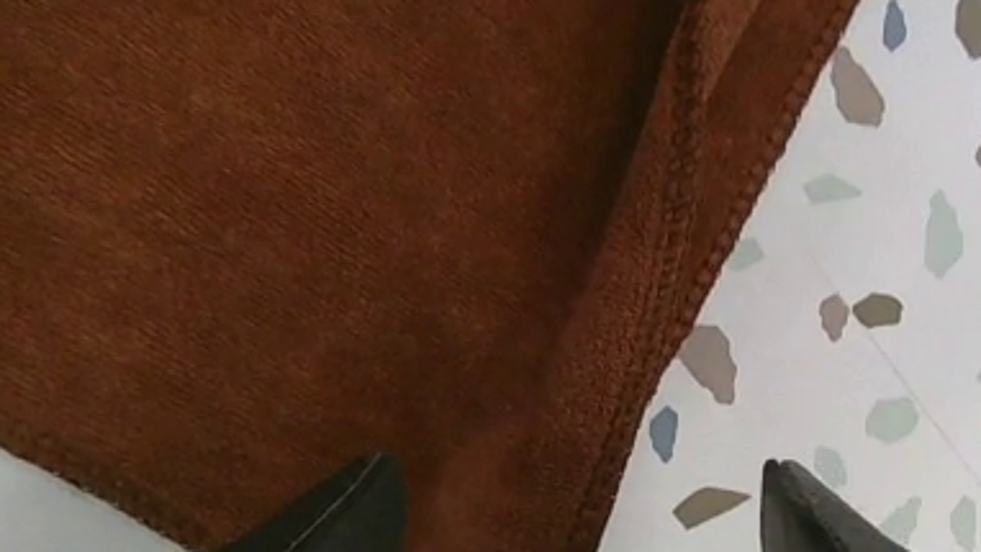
Is the arm lined up on the brown towel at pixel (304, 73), give or take 3.8cm?
no
How far ahead of the fingertips is the brown towel, measured along the gripper's pointing direction?
7cm
